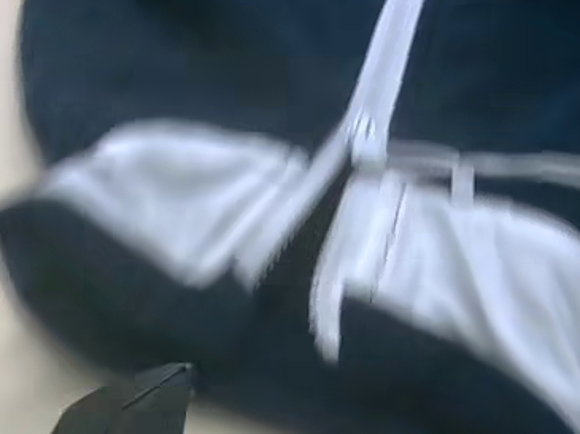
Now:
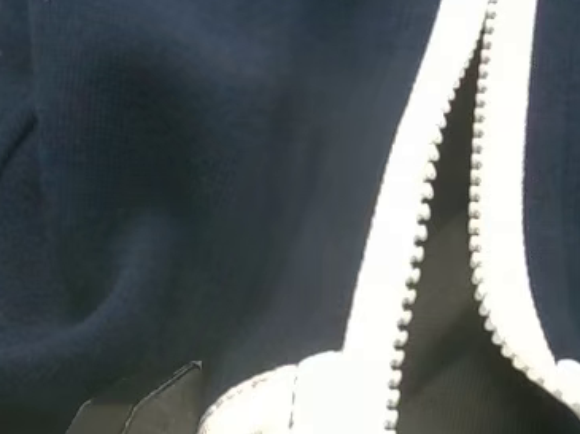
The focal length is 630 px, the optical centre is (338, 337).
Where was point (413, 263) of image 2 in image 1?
[310, 197]
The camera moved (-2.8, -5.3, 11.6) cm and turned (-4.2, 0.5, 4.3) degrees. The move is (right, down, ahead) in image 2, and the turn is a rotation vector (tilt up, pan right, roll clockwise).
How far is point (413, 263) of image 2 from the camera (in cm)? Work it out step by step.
Match in image 1: (310, 197)
Lens distortion: small
With the camera's turn undone = (310, 197) rotated by (4.2, -0.5, -4.3) degrees = (292, 150)
Shift in x = 292 − 413 = -121 px
Pixels from centre = 292 − 338 = -46 px
Depth = (focal length × move right − pixels from centre × move ahead) / shift = (630 × (-2.8) − (-46) × 11.6) / (-121) = (-1764 − (-533.6)) / (-121) = -1230.4 / (-121) = 10.2 cm
